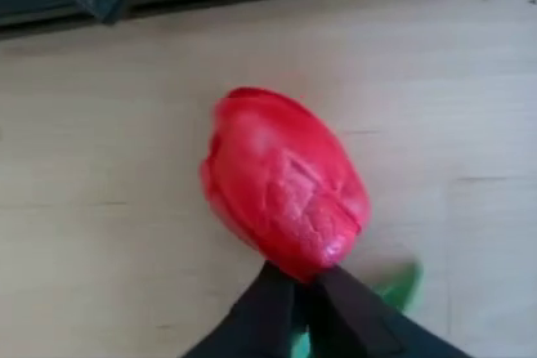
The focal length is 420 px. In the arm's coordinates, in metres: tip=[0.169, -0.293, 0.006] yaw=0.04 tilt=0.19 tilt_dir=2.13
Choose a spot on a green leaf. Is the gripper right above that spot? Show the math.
Green leaf: at (401, 290)
Spot straight below the gripper: (297, 254)
Gap right in the image ≈ 0.031 m
Gap up in the image ≈ -0.010 m
Image right, in the arm's axes = (cos(yaw), sin(yaw)) = (cos(0.04), sin(0.04)) = (0.999, 0.040)
Image up, in the arm's axes = (-sin(yaw), cos(yaw)) = (-0.040, 0.999)
Move = gap right * image right + gap up * image up = 0.031 * (0.999, 0.040) + (-0.010) * (-0.040, 0.999) = (0.031, -0.009) m
New position = tip + move = (0.169, -0.293) + (0.031, -0.009) = (0.200, -0.302) m
Distance to move = sqrt(0.031^2 + (-0.009)^2) = 0.032 m
Lined up (within 0.02 m)? 0.032 >= 0.02, so no
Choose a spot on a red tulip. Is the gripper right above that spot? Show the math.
Red tulip: at (285, 200)
Spot straight below the gripper: (297, 254)
Gap right in the image ≈ -0.003 m
Gap up in the image ≈ 0.021 m
Image right, in the arm's axes = (cos(yaw), sin(yaw)) = (cos(0.04), sin(0.04)) = (0.999, 0.040)
Image up, in the arm's axes = (-sin(yaw), cos(yaw)) = (-0.040, 0.999)
Move = gap right * image right + gap up * image up = -0.003 * (0.999, 0.040) + 0.021 * (-0.040, 0.999) = (-0.004, 0.021) m
New position = tip + move = (0.169, -0.293) + (-0.004, 0.021) = (0.165, -0.272) m
Distance to move = sqrt((-0.004)^2 + 0.021^2) = 0.021 m
Lined up (within 0.02 m)? 0.021 >= 0.02, so no
